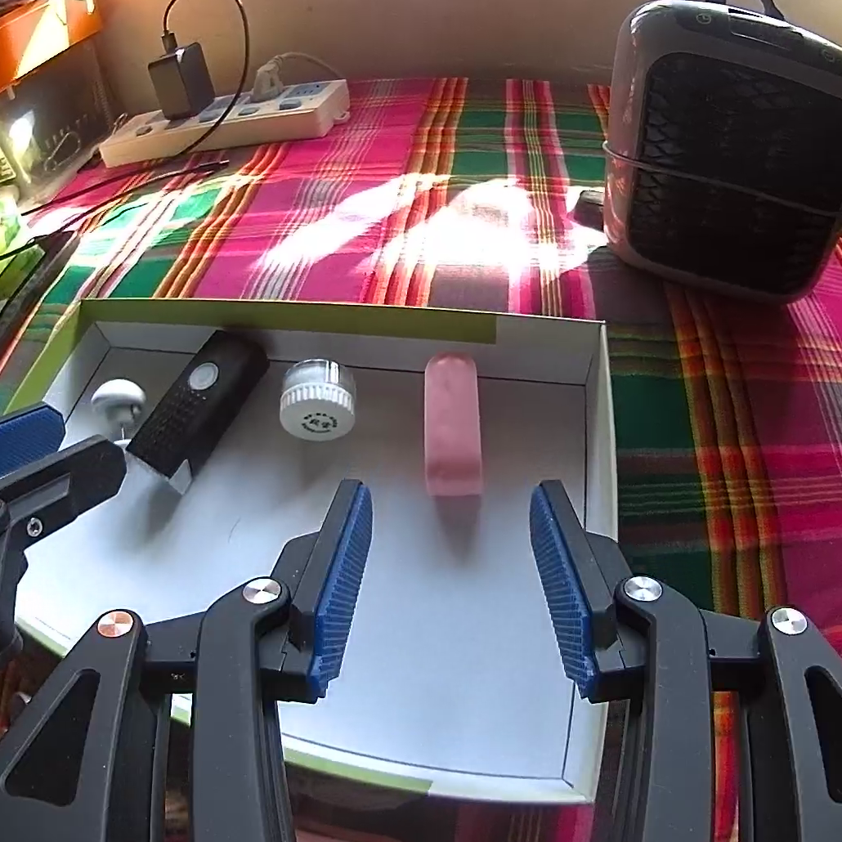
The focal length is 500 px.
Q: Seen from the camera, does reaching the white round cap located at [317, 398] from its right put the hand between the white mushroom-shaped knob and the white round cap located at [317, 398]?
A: No.
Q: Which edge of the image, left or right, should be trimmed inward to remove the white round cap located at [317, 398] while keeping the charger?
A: Right.
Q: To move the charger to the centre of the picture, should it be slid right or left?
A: Right.
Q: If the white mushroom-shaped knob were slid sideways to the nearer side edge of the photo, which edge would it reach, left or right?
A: Left.
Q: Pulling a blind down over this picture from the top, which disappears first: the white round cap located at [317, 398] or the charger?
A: The charger.
